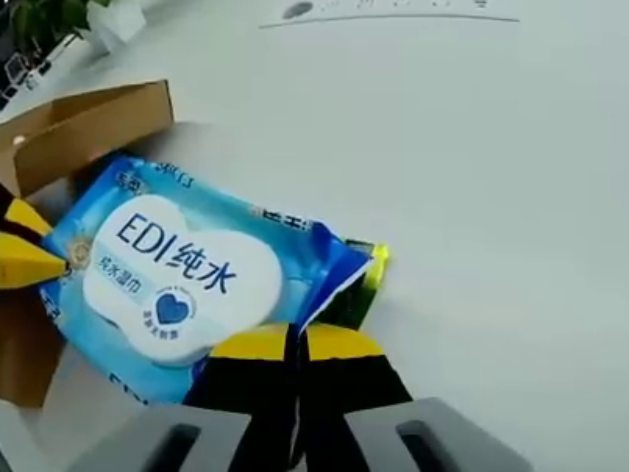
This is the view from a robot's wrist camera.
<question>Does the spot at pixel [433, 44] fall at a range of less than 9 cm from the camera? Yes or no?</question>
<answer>no</answer>
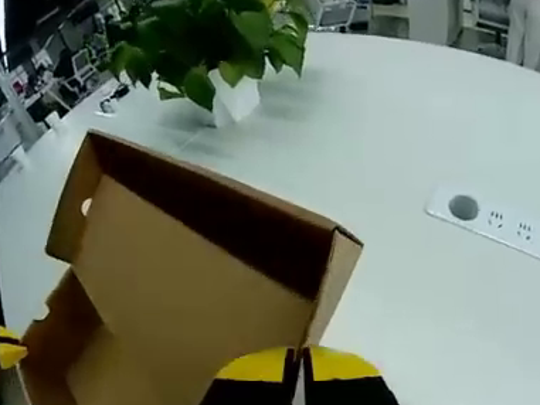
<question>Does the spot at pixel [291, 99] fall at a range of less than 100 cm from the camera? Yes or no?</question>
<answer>yes</answer>
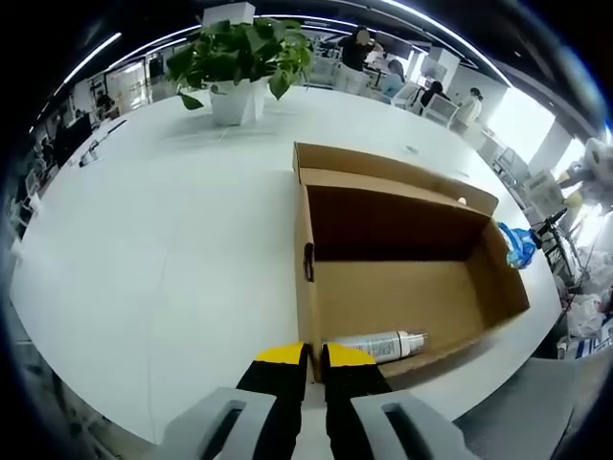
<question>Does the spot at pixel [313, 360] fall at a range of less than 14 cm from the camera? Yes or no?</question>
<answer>yes</answer>
